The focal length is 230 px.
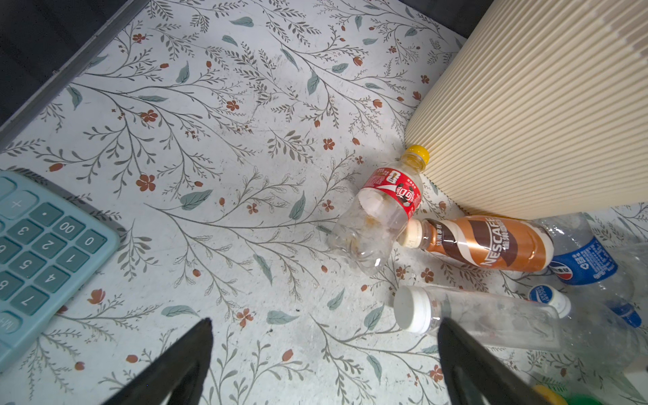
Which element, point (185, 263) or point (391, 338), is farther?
point (391, 338)

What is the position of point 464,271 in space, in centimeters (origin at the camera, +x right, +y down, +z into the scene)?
(17.9, 8.2, 29.1)

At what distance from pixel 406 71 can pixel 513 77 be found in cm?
21.4

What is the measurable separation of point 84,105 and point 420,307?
0.396 metres

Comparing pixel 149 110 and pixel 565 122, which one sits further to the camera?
pixel 149 110

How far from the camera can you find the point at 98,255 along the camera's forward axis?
0.198 m

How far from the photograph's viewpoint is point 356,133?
1.029 ft

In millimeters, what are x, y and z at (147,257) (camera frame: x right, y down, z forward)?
(-169, 49, 218)

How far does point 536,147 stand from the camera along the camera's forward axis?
201 mm

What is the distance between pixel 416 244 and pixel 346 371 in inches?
5.65

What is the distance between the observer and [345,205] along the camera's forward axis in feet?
0.919

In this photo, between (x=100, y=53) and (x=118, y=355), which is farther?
(x=100, y=53)

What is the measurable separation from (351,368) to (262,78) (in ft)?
1.117

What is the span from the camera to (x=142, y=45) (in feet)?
0.915

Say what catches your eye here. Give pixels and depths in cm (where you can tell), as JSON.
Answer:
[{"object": "red-label bottle", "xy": [381, 217], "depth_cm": 22.0}, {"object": "Pepsi bottle", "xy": [585, 262], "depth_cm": 27.3}, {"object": "Nescafe bottle", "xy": [490, 245], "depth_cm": 24.5}, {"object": "teal calculator", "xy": [46, 252]}, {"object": "clear white-cap bottle", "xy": [490, 316]}]

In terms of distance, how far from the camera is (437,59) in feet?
1.302

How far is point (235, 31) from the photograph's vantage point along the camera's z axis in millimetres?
316

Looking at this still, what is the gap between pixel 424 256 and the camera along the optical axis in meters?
0.285
